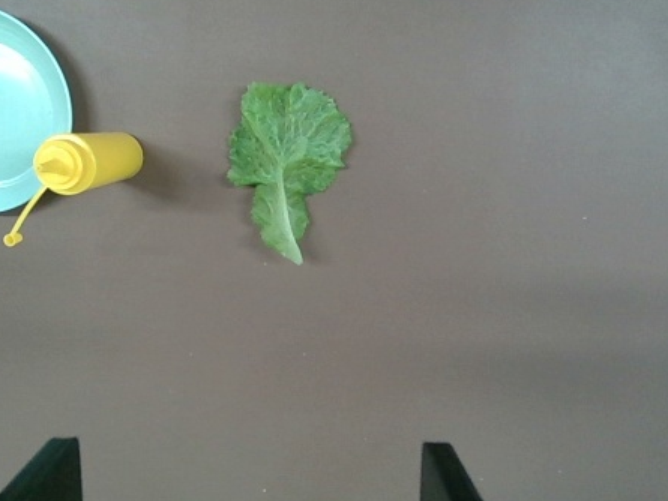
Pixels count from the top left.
In the camera image, with column numbers increasing leftward, does the yellow bottle at (x=72, y=162) have a smaller or larger column number than the gripper? Answer: larger
Moving a pointer leftward across the image, is the yellow bottle at (x=72, y=162) reached after the leaf? Answer: yes
